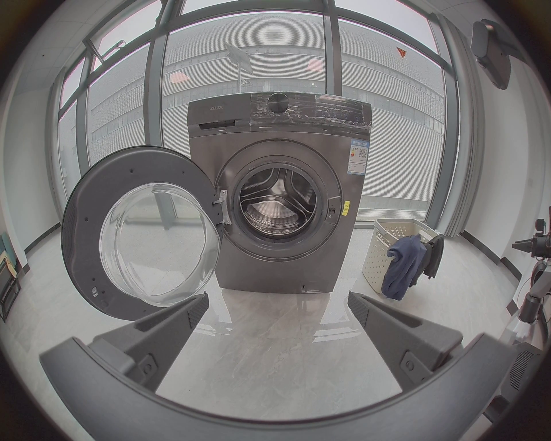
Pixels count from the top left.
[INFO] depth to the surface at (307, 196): 545 mm
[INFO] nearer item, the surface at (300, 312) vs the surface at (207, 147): the surface at (207, 147)
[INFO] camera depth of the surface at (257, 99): 359 mm
